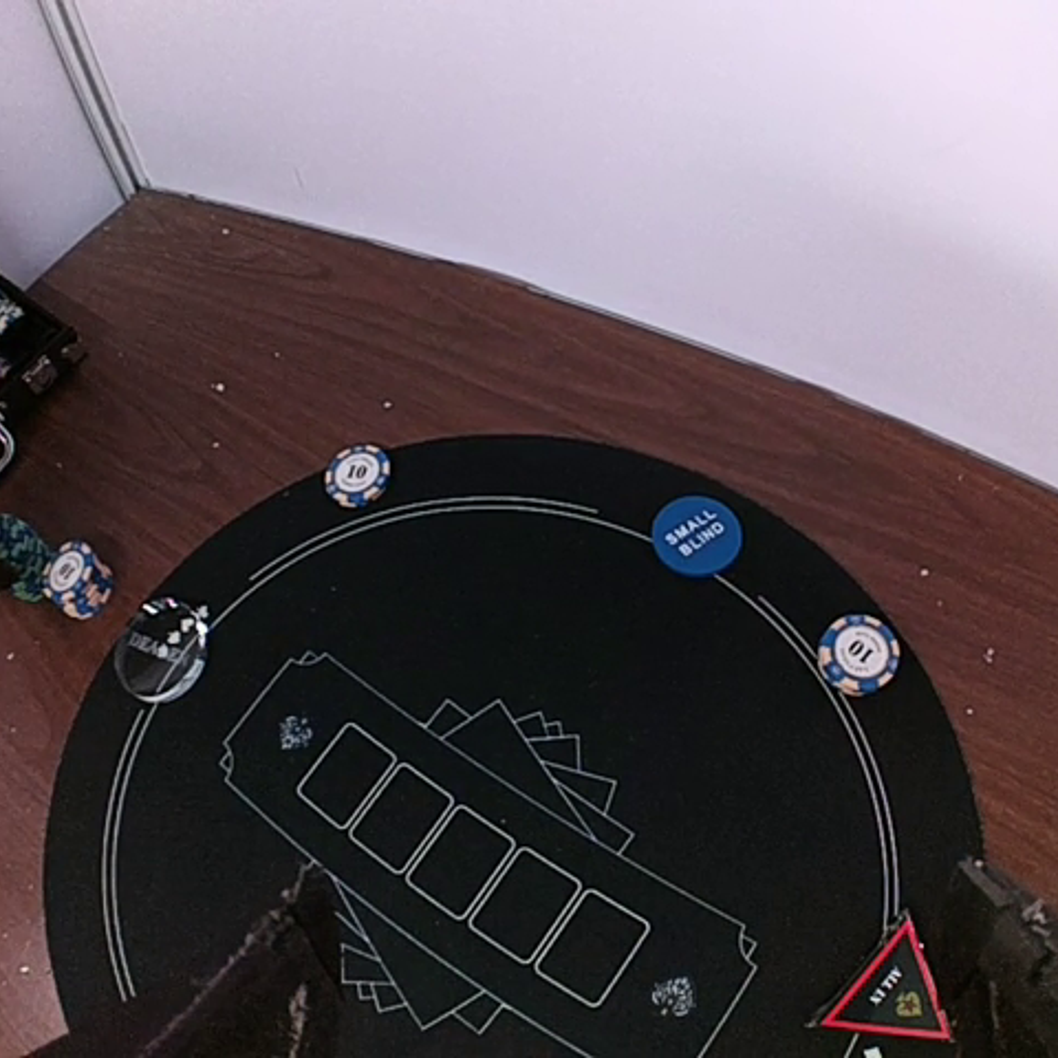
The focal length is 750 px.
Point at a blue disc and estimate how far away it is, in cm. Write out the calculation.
Position in the image: (695, 536)
Edge pixels: (651, 536), (743, 536)
Size in pixels = 743 - 651 = 92 px
Actual size ≈ 5.0 cm
Depth = focal length × actual size / size in pixels = 750 × 5.0 / 92 = 40.8 cm
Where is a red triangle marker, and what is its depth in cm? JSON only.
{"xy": [889, 995], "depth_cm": 26.6}
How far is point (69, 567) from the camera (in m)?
0.363
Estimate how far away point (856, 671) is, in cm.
34.6
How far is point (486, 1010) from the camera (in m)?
0.273
